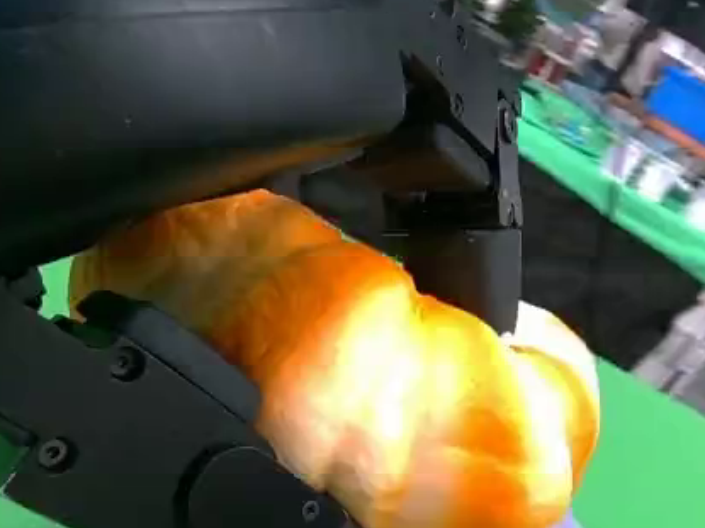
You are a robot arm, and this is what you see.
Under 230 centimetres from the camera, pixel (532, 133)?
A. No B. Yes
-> B
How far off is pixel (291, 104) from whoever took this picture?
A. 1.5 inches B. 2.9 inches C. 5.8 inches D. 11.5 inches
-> B
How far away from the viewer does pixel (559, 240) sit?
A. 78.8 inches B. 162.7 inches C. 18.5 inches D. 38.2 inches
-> D
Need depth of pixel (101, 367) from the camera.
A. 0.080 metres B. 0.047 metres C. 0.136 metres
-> A
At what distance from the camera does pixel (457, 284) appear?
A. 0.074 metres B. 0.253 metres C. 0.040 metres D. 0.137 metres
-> D
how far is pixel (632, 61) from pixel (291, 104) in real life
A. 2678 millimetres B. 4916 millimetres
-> A
